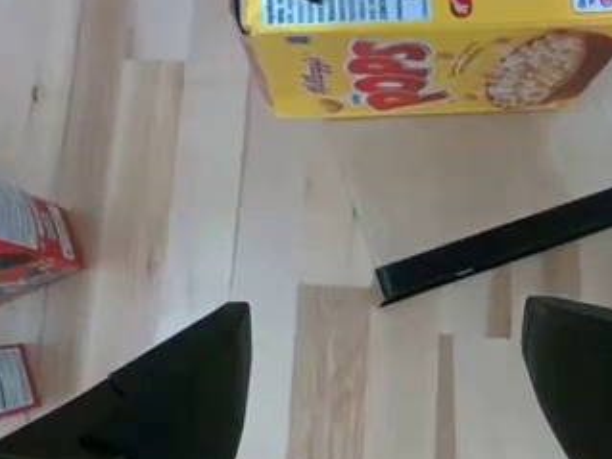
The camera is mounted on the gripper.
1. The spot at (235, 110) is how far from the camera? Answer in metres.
0.42 m
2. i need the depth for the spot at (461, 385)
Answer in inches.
15 in
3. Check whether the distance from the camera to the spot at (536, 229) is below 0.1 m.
no
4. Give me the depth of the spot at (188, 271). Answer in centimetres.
41 cm
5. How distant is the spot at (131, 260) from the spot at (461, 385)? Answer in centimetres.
23 cm
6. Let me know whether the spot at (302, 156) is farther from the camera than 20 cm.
yes
